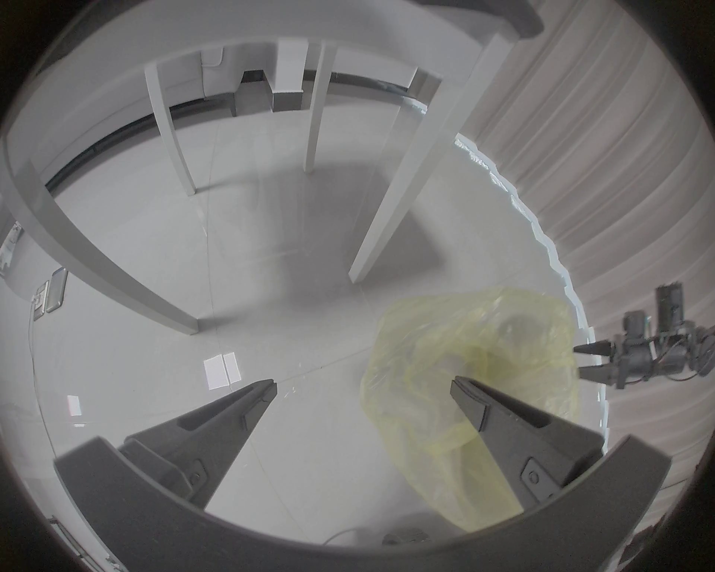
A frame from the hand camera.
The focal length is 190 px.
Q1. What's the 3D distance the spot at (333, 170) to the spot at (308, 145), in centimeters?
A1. 13 cm

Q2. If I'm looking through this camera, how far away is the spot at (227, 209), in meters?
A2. 0.39 m

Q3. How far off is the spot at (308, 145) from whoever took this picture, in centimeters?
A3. 42 cm

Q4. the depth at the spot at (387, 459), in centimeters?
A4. 28 cm

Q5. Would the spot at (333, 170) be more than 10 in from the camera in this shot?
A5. Yes

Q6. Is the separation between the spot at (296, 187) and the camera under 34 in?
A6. Yes

